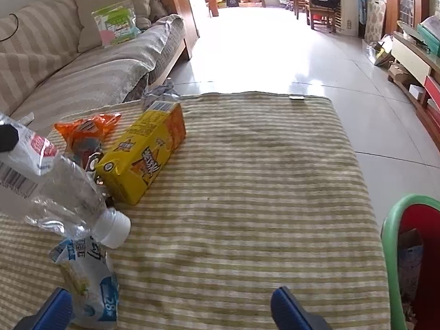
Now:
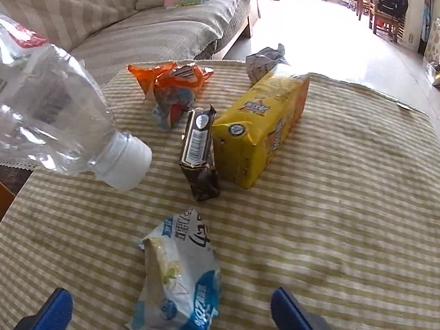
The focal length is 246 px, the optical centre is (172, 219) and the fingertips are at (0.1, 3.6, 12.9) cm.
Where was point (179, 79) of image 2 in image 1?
[85, 131]
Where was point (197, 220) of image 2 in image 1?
[91, 239]
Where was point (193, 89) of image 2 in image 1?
[98, 136]
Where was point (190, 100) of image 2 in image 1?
[96, 145]
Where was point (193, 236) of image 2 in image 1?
[90, 251]
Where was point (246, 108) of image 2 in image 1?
[118, 148]
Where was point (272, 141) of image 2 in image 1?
[144, 166]
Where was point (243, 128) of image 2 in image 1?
[112, 165]
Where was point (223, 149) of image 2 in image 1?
[106, 181]
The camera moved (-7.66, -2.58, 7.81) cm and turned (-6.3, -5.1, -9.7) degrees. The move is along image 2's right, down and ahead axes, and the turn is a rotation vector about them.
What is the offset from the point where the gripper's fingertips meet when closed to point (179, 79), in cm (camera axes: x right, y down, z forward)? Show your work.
In image 1: (85, 131)
Lens distortion: too large to triangulate
Estimated depth ≈ 22.9 cm
Right of the camera ≈ 0.8 cm
Down from the camera ≈ -14.9 cm
Offset = (right, down, depth) - fingertips = (0.8, -14.9, 22.9) - (0.1, 3.6, 12.9) = (0.7, -18.5, 10.0) cm
Between the fingers? no
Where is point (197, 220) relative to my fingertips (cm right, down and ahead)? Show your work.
In image 1: (91, 239)
Lens distortion: small
Without the rotation = (91, 239) rotated by (6.3, 5.1, 9.7) degrees = (115, 200)
Shift in x = 115 - 197 = -82 px
Pixels from centre = 115 - 172 = -57 px
Depth = (focal length × move right - pixels from centre × move ahead) / shift = (246 × (-7.66) - (-57) × 7.81) / (-82) = (-1884.36 - (-445.17)) / (-82) = -1439.19 / (-82) = 17.6 cm
Right of the camera = (x - centre x) × depth / focal length = (197 - 172) × 17.6 / 246 = 1.8 cm
Down from the camera = (y - centre y) × depth / focal length = (220 - 219) × 17.6 / 246 = 0.1 cm
Offset = (right, down, depth) - fingertips = (1.8, 0.1, 17.6) - (0.1, 3.6, 12.9) = (1.7, -3.5, 4.7) cm
Between the fingers? no
